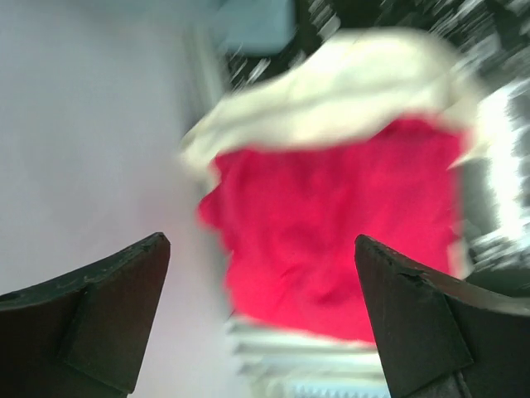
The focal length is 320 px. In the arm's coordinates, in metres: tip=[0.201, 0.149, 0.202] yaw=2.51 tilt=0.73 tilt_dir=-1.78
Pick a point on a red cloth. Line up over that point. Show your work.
Red cloth: at (290, 211)
Where the gripper would land: (321, 192)
Gap right in the picture ≈ -0.026 m
Gap up in the picture ≈ -0.018 m
Picture right, in the arm's axes = (cos(yaw), sin(yaw)) = (cos(2.51), sin(2.51)) = (-0.807, 0.590)
Picture up, in the arm's axes = (-sin(yaw), cos(yaw)) = (-0.590, -0.807)
Move = gap right × picture right + gap up × picture up = -0.026 × (-0.807, 0.590) + (-0.018) × (-0.590, -0.807) = (0.032, -0.001) m
Goal = tip + move = (0.201, 0.149) + (0.032, -0.001) = (0.233, 0.148) m
Length of the move = √(0.032² + (-0.001)²) = 0.032 m
Lined up before the move (within 0.02 m)? 0.032 ≥ 0.02, so no
